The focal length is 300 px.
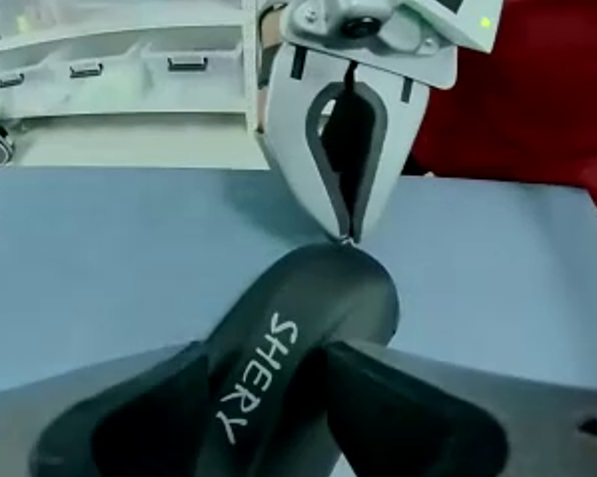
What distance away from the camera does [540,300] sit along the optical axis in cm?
20.4

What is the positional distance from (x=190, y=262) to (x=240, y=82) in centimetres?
118.4

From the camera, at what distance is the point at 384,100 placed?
14.8cm

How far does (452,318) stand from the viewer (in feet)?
0.64

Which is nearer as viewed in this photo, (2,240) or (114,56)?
(2,240)

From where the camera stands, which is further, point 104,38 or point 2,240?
point 104,38

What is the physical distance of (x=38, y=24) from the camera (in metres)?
0.83

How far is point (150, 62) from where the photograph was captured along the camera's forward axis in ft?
3.49

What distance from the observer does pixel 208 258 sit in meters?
0.19

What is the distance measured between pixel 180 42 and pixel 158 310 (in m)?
1.34

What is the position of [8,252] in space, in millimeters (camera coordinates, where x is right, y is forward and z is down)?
(-222, 175, 18)

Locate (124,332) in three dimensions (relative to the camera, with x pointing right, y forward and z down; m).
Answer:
(-0.102, 0.163, 0.059)

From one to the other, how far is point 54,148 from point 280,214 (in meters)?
1.61

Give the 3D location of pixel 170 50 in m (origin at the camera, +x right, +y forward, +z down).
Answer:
(-0.531, 1.050, -0.786)

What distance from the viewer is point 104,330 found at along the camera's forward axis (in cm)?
16.2

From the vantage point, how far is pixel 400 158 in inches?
6.39

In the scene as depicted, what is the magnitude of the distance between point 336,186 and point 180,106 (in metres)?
1.31

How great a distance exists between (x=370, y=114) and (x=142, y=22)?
4.094 feet

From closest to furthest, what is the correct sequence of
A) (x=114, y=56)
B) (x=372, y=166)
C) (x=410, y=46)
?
(x=410, y=46) < (x=372, y=166) < (x=114, y=56)

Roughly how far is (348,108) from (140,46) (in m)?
1.38

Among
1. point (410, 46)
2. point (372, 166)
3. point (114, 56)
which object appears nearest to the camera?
point (410, 46)

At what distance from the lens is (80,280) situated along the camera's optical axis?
17.5cm

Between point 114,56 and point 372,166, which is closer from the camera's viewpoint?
point 372,166
